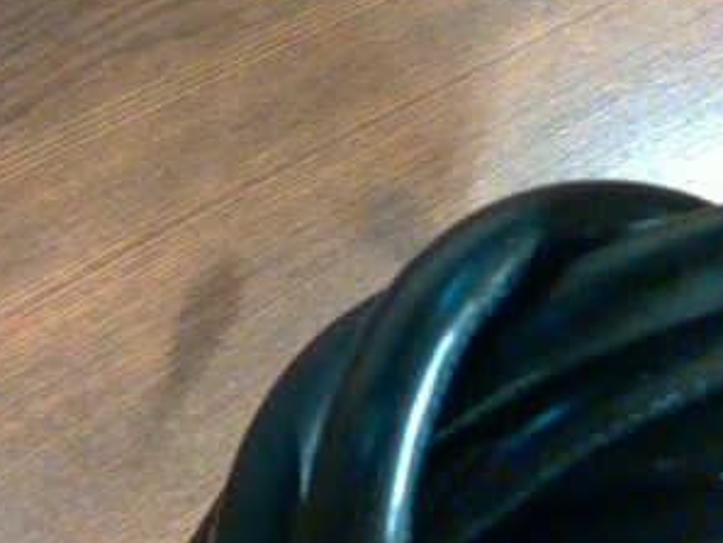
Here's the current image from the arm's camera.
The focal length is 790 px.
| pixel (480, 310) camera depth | 8.0 cm |
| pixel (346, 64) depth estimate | 32.4 cm |
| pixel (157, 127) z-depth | 30.1 cm |
